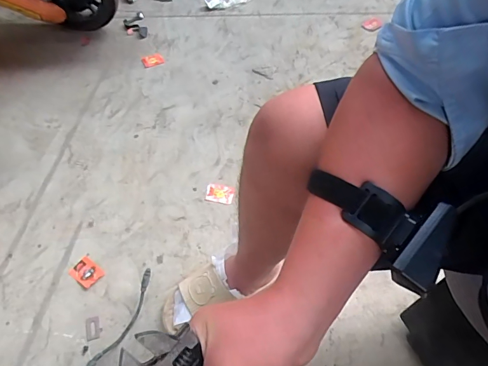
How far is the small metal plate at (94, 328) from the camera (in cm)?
76.0
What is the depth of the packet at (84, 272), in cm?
82.4
